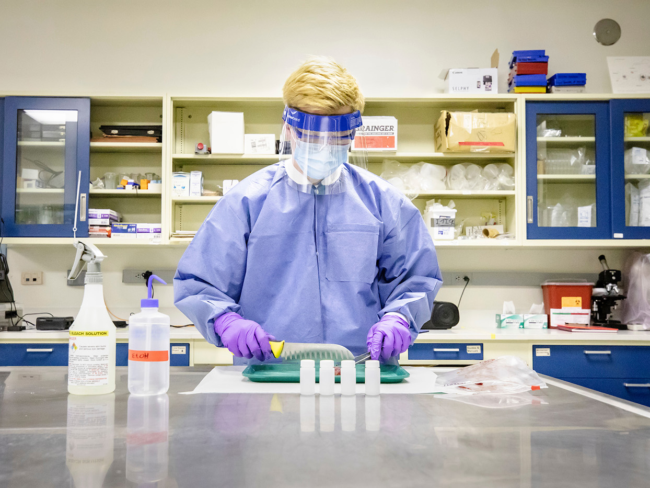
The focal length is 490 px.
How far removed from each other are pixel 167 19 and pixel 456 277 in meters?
2.56

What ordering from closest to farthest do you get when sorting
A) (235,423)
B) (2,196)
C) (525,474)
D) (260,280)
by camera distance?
(525,474) < (235,423) < (260,280) < (2,196)

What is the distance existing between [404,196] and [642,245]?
2148mm

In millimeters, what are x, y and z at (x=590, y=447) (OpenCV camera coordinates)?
(323, 248, 592)

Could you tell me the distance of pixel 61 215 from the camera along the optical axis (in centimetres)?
287

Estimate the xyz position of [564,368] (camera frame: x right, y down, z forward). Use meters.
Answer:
(1.26, 0.65, 2.56)

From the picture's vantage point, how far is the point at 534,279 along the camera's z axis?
3.18m

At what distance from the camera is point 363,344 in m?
1.36

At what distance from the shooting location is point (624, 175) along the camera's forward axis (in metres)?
2.91

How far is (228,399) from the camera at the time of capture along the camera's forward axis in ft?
2.82

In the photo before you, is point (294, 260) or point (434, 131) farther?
point (434, 131)

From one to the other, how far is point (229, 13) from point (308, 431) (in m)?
3.21

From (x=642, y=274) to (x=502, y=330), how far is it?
3.18ft

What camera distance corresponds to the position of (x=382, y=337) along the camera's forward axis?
1135 mm

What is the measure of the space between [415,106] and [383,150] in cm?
48

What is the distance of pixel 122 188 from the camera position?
2.93 meters

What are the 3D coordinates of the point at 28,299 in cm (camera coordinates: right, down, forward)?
(-190, 36, 311)

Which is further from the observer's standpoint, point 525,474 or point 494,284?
point 494,284

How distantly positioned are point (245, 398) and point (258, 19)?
9.83 ft

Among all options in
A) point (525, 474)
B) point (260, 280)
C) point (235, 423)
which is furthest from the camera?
point (260, 280)

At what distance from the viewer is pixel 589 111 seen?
2929 mm

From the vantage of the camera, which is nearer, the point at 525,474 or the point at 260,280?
the point at 525,474

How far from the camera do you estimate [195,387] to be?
3.16 ft
